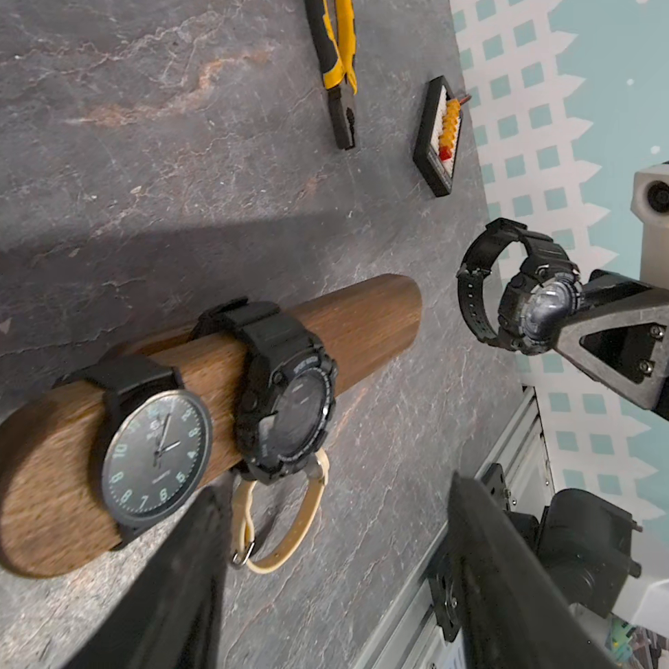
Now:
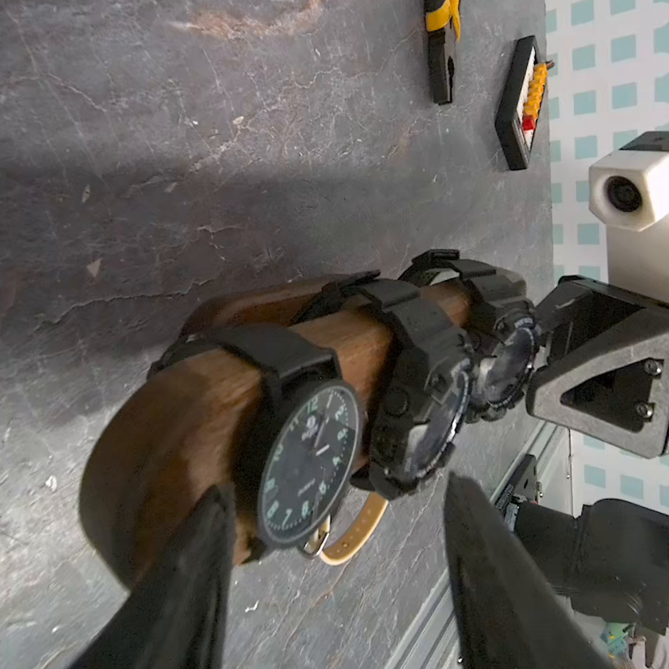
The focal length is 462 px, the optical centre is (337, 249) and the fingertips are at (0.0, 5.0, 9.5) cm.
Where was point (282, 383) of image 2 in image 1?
[121, 398]
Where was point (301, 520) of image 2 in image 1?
[161, 504]
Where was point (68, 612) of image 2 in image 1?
out of view
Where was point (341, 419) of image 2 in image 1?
[189, 420]
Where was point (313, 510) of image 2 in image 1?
[173, 496]
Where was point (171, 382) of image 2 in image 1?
[29, 409]
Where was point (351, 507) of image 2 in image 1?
[286, 519]
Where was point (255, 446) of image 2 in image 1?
[99, 448]
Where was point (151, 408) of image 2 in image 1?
[11, 430]
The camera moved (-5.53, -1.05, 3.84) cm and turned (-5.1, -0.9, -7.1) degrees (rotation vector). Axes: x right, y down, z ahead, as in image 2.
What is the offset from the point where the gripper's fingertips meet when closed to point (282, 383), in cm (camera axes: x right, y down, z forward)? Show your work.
In image 1: (121, 398)
Lens distortion: small
With the camera's turn undone = (121, 398) rotated by (5.1, 0.9, 7.1) degrees = (121, 327)
Disparity in x = 121 - 282 = -161 px
Pixels from centre = 121 - 337 = -216 px
Depth = (focal length * move right - pixels from centre * move ahead) / disparity = (462 * (-5.53) - (-216) * 3.84) / (-161) = (-2554.86 - (-829.44)) / (-161) = -1725.42 / (-161) = 10.7 cm
Right of the camera ≈ -1.3 cm
Down from the camera ≈ 2.9 cm
Offset = (right, down, depth) - fingertips = (-1.3, 2.9, 10.7) - (0.0, 5.0, 9.5) = (-1.3, -2.1, 1.2) cm
Is that point where the fingertips would close? no
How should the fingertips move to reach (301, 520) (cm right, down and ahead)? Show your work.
In image 1: (161, 504)
Lens distortion: small
With the camera's turn undone = (161, 504) rotated by (5.1, 0.9, 7.1) degrees = (150, 430)
Disparity in x = 150 - 301 = -151 px
Pixels from centre = 150 - 337 = -187 px
Depth = (focal length * move right - pixels from centre * move ahead) / disparity = (462 * (-5.53) - (-187) * 3.84) / (-151) = (-2554.86 - (-718.08)) / (-151) = -1836.78 / (-151) = 12.2 cm
Right of the camera ≈ -0.9 cm
Down from the camera ≈ 6.8 cm
Offset = (right, down, depth) - fingertips = (-0.9, 6.8, 12.2) - (0.0, 5.0, 9.5) = (-0.9, 1.8, 2.7) cm
Is that point where the fingertips would close? no
